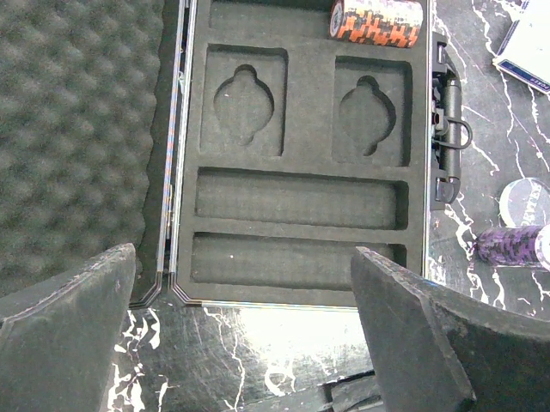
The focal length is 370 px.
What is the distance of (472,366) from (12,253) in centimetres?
24.1

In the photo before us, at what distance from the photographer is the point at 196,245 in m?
0.31

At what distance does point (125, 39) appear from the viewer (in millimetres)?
273

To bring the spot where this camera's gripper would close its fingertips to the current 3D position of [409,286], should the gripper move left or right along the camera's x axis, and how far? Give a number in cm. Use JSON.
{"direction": "right", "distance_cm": 4.9}

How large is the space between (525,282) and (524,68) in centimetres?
21.3

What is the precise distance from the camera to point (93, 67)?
0.834ft

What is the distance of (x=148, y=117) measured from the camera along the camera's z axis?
285 millimetres

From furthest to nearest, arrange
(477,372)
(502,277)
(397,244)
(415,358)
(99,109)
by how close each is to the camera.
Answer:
(502,277) → (397,244) → (99,109) → (415,358) → (477,372)

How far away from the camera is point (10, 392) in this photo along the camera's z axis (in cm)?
6.9

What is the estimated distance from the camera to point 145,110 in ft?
0.93

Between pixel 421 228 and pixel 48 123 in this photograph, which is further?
pixel 421 228

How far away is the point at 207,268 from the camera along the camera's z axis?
1.007ft

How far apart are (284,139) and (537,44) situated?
0.943 ft

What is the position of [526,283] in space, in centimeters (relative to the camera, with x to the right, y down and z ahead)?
(24.9, 7.7, 38.3)

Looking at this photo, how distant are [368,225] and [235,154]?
130 millimetres

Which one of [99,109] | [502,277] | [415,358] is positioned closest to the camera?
[415,358]

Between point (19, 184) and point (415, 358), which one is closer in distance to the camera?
point (415, 358)

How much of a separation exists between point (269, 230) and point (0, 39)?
0.709ft

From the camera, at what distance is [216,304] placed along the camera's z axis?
11.14 inches

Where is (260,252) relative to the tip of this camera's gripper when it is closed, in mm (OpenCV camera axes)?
(1, 20, 166)

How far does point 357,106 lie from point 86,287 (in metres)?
0.29

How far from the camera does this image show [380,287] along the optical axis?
119 mm

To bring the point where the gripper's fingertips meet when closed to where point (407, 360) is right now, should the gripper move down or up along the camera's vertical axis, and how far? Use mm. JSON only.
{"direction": "down", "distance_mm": 21}

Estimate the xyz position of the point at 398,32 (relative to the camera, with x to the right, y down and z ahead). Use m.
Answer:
(0.101, -0.144, 0.314)

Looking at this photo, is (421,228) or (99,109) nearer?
(99,109)

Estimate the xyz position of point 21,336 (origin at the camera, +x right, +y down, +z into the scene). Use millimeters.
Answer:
(-52, 27, 72)

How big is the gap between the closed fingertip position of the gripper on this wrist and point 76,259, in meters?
0.16
